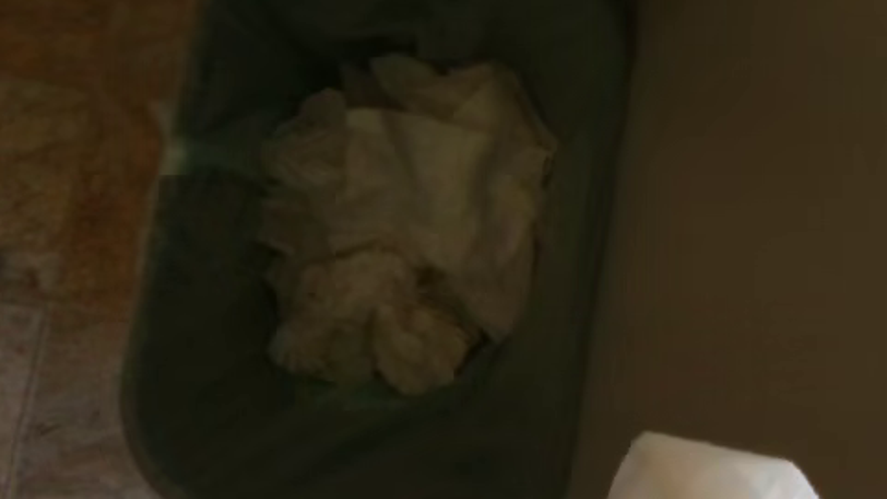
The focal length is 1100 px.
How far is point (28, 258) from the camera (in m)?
1.054
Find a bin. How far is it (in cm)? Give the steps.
Position in the image: (176, 439)
Edges: (158, 194), (596, 277)
Size in pixels = √((596 - 158)² + (277 - 194)²) = 446 px
True size ≈ 27.0 cm
Depth = focal length · true size / size in pixels = 1100 · 27.0 / 446 = 66.6 cm
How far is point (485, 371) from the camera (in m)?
0.887
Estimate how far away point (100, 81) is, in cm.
107.1
